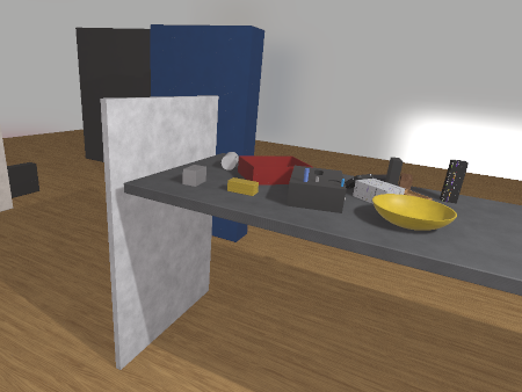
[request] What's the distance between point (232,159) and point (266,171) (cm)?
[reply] 17.5
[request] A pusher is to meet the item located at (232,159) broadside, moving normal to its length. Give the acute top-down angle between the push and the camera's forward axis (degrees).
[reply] 86
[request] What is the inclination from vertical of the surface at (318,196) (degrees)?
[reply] 0
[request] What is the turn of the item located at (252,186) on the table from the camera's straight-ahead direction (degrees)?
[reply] 72
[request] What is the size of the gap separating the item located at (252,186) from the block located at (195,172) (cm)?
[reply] 8.9
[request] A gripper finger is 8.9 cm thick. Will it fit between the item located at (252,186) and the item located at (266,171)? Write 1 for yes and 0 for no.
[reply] 0
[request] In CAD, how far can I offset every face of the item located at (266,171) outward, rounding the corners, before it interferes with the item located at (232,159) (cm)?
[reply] 1.6
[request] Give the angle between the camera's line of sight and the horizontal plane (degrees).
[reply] 18
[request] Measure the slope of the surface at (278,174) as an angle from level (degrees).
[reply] 90
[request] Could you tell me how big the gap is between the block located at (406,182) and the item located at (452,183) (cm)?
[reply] 8.5
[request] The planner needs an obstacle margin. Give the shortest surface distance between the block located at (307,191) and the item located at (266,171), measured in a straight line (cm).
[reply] 1.1
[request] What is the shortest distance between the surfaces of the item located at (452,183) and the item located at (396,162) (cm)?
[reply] 12.2
